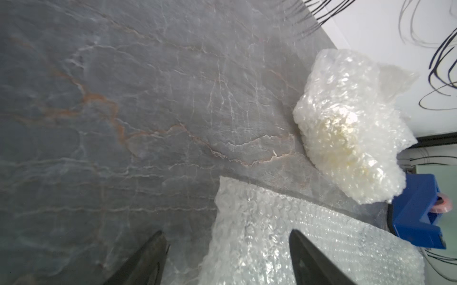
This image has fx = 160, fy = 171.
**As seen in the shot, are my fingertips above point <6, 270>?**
yes

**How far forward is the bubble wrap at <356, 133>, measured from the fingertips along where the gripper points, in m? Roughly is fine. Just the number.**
0.06

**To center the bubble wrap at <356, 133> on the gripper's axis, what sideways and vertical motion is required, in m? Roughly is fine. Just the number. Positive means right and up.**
+0.11, +0.04

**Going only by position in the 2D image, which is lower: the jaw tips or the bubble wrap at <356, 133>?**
the jaw tips

